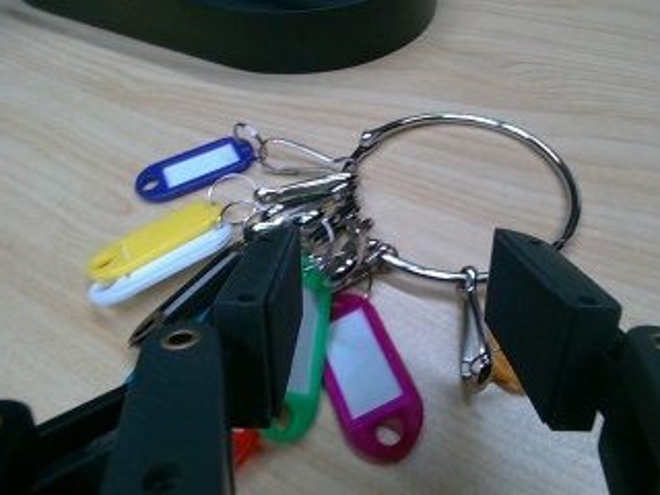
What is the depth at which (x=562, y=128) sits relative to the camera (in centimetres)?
18.3

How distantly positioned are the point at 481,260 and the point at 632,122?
0.341 ft

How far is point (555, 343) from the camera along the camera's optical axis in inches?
2.86

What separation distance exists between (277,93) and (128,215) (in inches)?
3.46

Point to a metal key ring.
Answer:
(456, 116)

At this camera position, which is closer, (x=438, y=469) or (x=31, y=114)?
(x=438, y=469)

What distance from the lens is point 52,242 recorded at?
0.166 meters

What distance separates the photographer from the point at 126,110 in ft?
0.694

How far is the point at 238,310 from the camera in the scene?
0.070 m

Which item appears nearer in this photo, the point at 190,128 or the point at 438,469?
the point at 438,469

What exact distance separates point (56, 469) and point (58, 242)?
4.97 inches

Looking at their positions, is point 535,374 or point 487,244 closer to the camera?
point 535,374

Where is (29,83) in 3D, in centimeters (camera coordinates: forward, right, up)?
(23.2, -14.9, 8.2)

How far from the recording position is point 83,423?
0.065m

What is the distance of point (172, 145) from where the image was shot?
0.637ft

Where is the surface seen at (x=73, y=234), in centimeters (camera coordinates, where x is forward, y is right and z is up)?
(16.7, -9.2, 0.5)

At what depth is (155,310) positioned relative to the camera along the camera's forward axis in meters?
0.141

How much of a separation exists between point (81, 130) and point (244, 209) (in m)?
0.095
